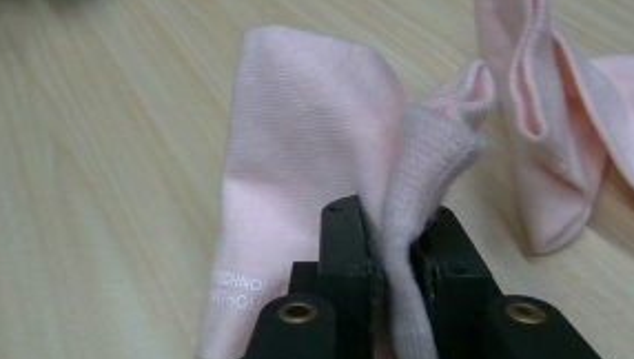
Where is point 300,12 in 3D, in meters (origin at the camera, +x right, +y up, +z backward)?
(-0.007, 0.079, -0.233)

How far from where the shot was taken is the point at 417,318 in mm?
76

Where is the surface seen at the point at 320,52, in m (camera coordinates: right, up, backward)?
(0.001, 0.031, -0.118)

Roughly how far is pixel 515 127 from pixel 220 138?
112 mm

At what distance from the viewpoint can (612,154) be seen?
0.448 feet

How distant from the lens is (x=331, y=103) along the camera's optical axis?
11.4cm

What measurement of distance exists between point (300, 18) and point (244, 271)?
5.59 inches

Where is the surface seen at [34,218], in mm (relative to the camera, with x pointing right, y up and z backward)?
(-108, -15, -188)

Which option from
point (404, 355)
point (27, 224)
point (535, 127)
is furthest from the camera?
point (27, 224)

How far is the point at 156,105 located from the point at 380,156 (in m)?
0.137

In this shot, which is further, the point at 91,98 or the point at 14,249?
the point at 91,98

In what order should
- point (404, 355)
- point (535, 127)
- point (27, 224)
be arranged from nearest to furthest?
point (404, 355) < point (535, 127) < point (27, 224)

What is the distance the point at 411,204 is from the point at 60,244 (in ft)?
0.474

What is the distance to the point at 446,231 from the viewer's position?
8.7 centimetres

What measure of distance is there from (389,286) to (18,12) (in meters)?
0.277

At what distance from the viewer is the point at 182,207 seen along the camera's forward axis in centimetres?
18.0

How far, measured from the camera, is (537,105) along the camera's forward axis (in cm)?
13.1

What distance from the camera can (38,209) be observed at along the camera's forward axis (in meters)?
0.190

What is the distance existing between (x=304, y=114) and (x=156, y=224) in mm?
87

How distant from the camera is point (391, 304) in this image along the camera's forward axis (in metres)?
0.083

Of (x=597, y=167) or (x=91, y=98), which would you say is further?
(x=91, y=98)

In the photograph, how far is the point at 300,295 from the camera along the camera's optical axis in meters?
0.074

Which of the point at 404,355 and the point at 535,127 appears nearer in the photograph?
the point at 404,355
